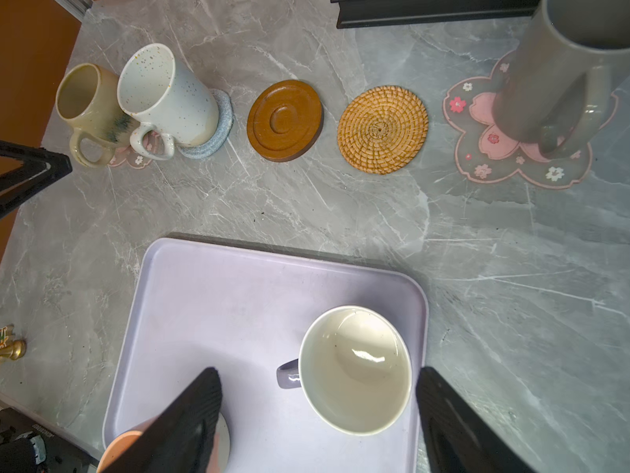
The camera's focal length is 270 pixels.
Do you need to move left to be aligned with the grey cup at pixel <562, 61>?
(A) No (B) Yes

A

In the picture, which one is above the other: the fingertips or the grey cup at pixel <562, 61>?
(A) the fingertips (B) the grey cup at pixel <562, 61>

B

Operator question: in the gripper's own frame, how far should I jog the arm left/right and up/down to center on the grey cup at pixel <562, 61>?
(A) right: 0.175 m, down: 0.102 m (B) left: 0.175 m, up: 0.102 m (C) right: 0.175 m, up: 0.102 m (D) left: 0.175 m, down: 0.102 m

C

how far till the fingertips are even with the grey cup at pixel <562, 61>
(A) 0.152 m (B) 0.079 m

A

